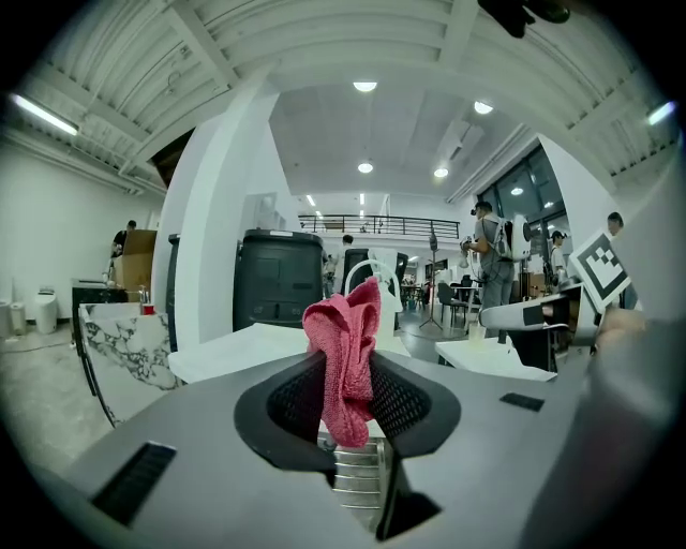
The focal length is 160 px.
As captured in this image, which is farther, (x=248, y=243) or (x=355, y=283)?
(x=355, y=283)

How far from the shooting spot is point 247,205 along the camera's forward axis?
1992mm

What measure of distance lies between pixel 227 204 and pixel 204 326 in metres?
0.65

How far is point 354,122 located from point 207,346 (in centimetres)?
582.5

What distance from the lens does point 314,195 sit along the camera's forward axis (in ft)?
21.16

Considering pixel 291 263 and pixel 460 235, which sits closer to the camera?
pixel 291 263

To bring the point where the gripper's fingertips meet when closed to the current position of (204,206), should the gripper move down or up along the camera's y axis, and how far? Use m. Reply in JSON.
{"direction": "up", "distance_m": 0.389}

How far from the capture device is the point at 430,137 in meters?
3.93

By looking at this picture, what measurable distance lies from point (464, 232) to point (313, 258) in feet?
25.13

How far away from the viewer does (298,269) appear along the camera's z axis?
982 millimetres

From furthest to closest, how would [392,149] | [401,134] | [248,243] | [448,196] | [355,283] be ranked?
[448,196], [392,149], [401,134], [355,283], [248,243]

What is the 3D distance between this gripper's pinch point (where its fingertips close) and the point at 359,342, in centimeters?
1.0

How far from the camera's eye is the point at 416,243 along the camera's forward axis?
6.20m

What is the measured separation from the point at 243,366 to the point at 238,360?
3.8 centimetres

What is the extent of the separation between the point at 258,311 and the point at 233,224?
1.755 feet

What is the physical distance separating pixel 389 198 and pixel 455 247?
11.621 ft

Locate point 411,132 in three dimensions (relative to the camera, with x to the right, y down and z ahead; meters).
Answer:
(2.096, -4.407, 3.889)

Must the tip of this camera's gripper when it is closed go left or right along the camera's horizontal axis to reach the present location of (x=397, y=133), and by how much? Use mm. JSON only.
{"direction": "right", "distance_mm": 1664}

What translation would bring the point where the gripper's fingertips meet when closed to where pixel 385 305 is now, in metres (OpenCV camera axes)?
(0.146, 0.065, 0.476)

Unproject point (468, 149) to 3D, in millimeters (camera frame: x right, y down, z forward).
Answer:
(4153, -4121, 3778)

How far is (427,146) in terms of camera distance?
14.051ft

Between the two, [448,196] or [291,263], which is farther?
[448,196]

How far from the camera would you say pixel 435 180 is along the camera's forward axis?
567.1cm

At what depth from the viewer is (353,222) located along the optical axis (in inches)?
258.42

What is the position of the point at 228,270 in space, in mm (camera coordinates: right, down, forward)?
(-649, -15, 804)

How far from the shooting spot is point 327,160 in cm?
521.5

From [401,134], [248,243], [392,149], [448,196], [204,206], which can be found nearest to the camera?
[204,206]
